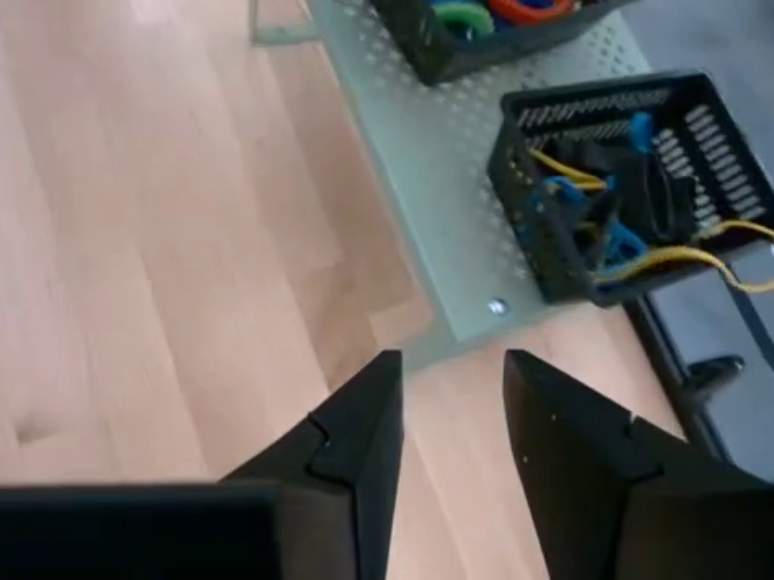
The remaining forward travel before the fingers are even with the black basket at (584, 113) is 8.3 inches.
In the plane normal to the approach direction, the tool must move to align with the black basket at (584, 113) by 3.3 inches to the right and 1.6 inches up.
